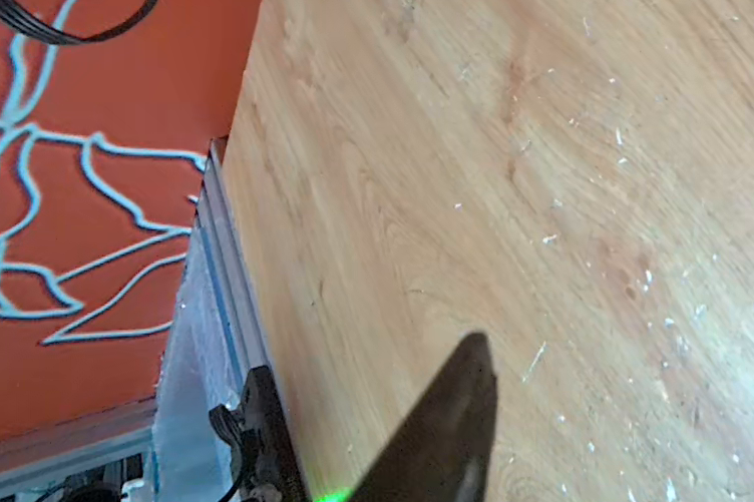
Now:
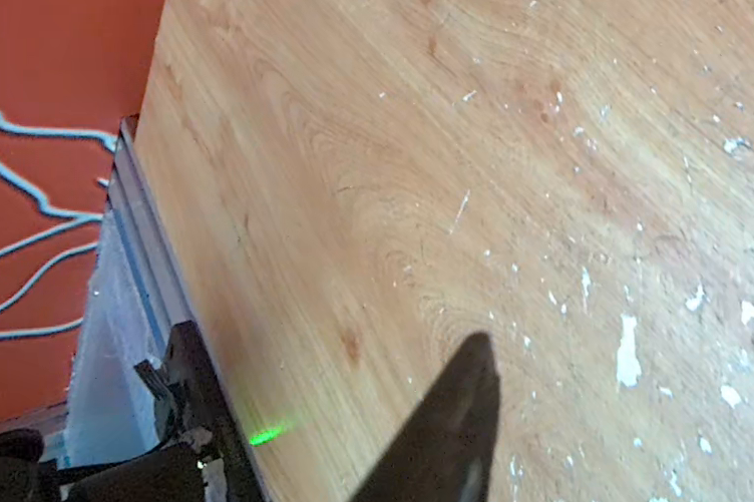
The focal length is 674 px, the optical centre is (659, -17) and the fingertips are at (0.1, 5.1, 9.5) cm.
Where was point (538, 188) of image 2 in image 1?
[621, 369]
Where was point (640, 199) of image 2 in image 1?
[738, 427]
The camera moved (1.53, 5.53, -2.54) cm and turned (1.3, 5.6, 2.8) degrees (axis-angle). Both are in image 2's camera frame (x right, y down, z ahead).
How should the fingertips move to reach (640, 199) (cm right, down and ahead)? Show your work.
Same point in image 1: (738, 427)
Lens distortion: small
With the camera's turn undone = (738, 427) rotated by (-1.3, -5.6, -2.8) degrees = (695, 443)
Shift in y = 443 − 199 = 244 px
Pixels from centre = 443 − (-17) = 460 px
Depth = (focal length × move down − pixels from centre × move ahead) / shift = (674 × 5.53 − 460 × (-2.54)) / 244 = (3727.22 − (-1168.4)) / 244 = 4895.62 / 244 = 20.1 cm
Right of the camera ≈ -0.6 cm
Down from the camera ≈ 6.0 cm
From the fingertips = (right, down, depth) − fingertips = (-0.6, 6.0, 20.1) − (0.1, 5.1, 9.5) = (-0.7, 0.9, 10.6) cm
Is that point where the fingertips would close? no
